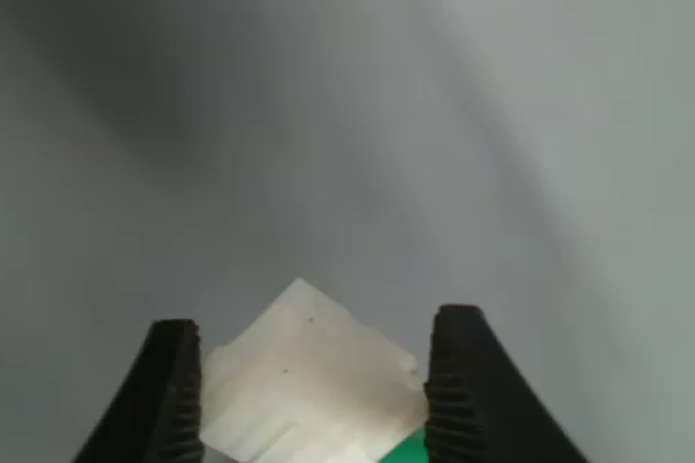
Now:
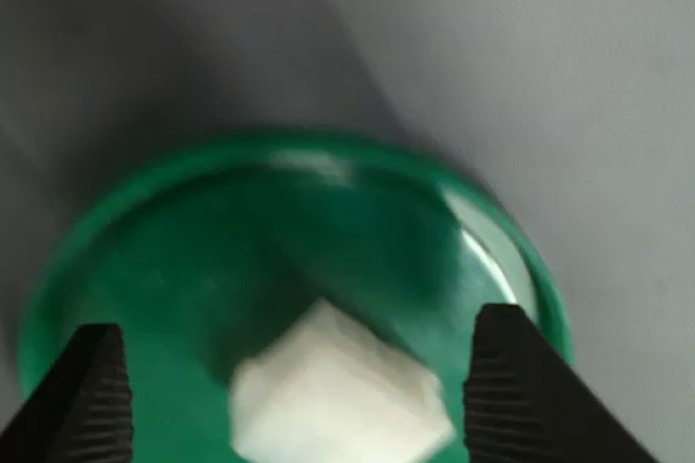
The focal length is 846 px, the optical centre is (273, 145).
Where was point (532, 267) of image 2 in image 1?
out of view
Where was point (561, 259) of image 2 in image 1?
out of view
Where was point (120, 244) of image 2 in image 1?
out of view
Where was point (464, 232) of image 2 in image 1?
out of view
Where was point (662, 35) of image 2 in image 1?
[609, 399]
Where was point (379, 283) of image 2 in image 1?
out of view
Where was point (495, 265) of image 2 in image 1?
out of view
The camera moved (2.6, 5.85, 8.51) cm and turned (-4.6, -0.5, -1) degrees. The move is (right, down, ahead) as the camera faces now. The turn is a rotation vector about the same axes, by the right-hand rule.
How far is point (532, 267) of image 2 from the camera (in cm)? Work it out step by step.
In image 1: out of view, so can't triangulate
Depth by eye: about 12.9 cm
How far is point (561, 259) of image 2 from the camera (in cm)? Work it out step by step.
In image 1: out of view, so can't triangulate
Depth by eye: about 13.2 cm
